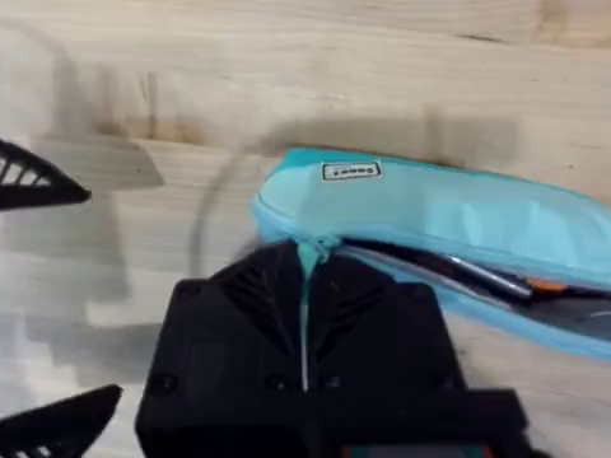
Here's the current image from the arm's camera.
Checking: how far is the point at x=215, y=36 from my camera right now?
[A] 30.9 cm
[B] 61.0 cm
A
Find out if the point at x=71, y=167 is farther than 10 cm from the camera
[A] Yes
[B] No
A
camera to the point at x=595, y=230 distance pls
[A] 14.1 cm
[B] 41.2 cm
[C] 24.1 cm
[D] 8.3 cm
C
please estimate depth for the point at x=239, y=83
[A] 14.2 cm
[B] 68.3 cm
[C] 31.2 cm
C
Depth ordering question: the point at x=351, y=219 in front of the point at x=68, y=391 relative to the camera?
[A] No
[B] Yes
B
What's the distance to the point at x=154, y=173 from the camera position?
[A] 32.1 cm
[B] 16.0 cm
A
Measure the point at x=595, y=230 to the point at x=215, y=36, straight line.
[A] 11.1 cm
[B] 25.5 cm
[C] 7.4 cm
[D] 16.9 cm
B
